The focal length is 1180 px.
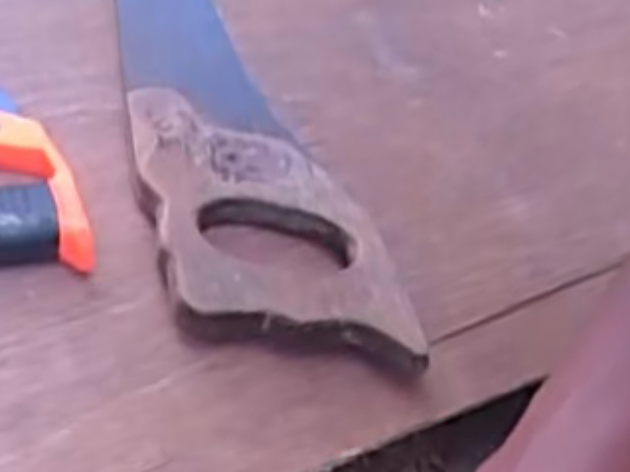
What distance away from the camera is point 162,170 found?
540 millimetres

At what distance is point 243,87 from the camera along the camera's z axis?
610 mm

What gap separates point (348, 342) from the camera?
51.4cm

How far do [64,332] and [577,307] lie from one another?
0.781ft

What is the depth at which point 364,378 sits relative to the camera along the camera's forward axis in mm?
515

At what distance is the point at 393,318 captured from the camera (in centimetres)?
51.0

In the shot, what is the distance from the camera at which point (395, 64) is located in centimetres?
64.7

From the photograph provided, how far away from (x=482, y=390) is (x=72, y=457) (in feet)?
0.594

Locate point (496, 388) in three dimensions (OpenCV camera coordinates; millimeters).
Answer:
(79, 66, 535)

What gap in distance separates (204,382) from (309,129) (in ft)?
0.527

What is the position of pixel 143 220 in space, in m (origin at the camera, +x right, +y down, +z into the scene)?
(-0.081, -0.008, 0.551)

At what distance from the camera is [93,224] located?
0.539 metres

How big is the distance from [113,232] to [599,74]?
0.303 m

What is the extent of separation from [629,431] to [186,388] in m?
0.183

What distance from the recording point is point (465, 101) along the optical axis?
640 millimetres

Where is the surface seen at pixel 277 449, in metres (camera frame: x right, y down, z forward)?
(-0.016, 0.085, 0.489)

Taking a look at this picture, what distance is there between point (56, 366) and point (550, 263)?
0.241 metres

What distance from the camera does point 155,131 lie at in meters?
0.559
